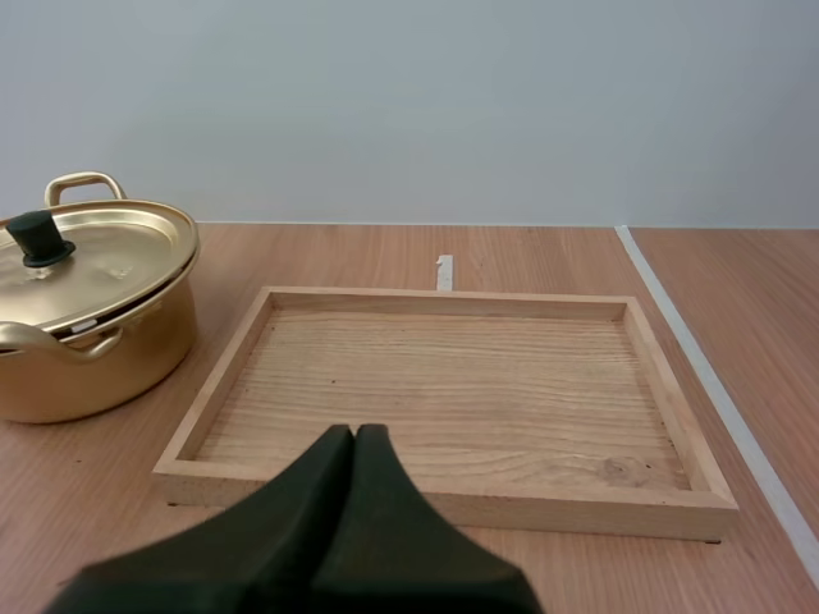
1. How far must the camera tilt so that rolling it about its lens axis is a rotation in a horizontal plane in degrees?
about 54 degrees
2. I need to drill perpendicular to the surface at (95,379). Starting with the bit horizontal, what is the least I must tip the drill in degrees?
about 16 degrees
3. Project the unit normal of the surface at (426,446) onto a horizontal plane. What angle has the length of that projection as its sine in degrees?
about 1 degree
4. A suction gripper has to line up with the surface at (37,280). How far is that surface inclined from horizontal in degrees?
about 4 degrees
